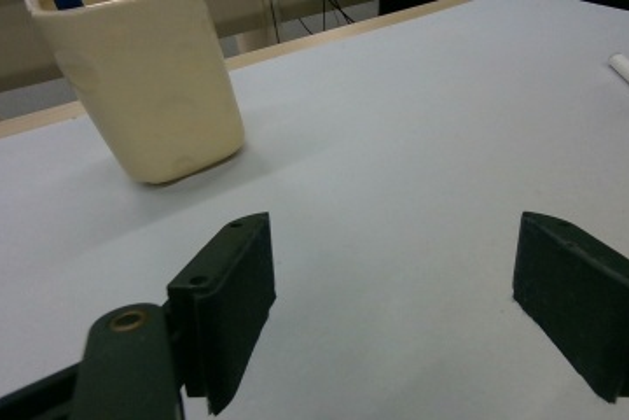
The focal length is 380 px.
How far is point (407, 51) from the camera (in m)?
0.41
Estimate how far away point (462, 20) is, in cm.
47.4
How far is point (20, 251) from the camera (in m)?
0.22
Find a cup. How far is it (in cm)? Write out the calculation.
Position in the image: (135, 48)
Edge pixels: (78, 97), (219, 50)
Size in the image = √((219 − 78)² + (97 − 50)²) = 149 px
Real size ≈ 8.1 cm
Depth = focal length × real size / size in the image = 380 × 8.1 / 149 = 20.7 cm
